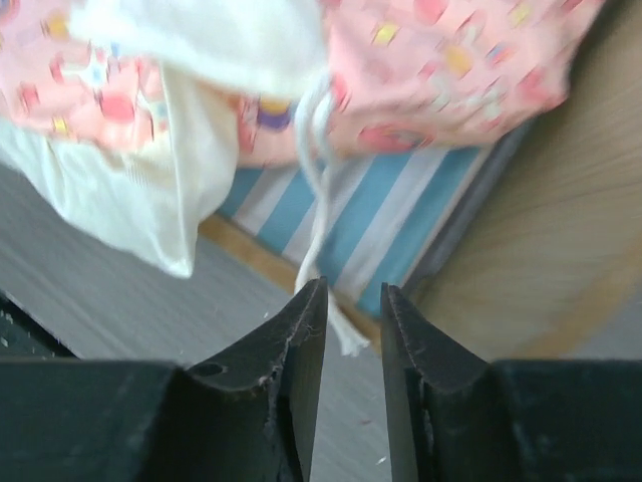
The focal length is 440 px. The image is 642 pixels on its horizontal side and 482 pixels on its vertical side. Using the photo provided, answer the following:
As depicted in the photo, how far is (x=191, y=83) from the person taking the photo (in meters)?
0.20

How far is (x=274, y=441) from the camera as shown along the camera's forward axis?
7.0 cm

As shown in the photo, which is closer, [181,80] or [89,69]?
[181,80]

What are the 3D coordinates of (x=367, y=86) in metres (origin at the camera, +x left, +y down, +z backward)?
(-0.017, -0.056, -0.157)

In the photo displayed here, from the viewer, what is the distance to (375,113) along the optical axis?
0.17m

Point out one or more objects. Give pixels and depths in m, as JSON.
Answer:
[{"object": "soft striped mattress", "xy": [375, 215], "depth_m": 0.282}]

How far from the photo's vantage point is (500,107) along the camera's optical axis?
0.19 metres

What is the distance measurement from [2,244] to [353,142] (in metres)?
0.34

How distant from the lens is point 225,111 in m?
0.21

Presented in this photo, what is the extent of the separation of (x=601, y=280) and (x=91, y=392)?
138mm

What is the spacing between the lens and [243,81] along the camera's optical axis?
0.16 m

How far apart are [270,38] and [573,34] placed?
215 mm

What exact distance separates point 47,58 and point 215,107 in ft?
0.35

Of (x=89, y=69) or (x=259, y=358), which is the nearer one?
(x=259, y=358)

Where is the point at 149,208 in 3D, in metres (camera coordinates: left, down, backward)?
(0.093, -0.018, -0.248)

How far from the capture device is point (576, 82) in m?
0.27

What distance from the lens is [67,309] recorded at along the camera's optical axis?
0.39 metres

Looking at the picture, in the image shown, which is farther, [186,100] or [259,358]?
[186,100]
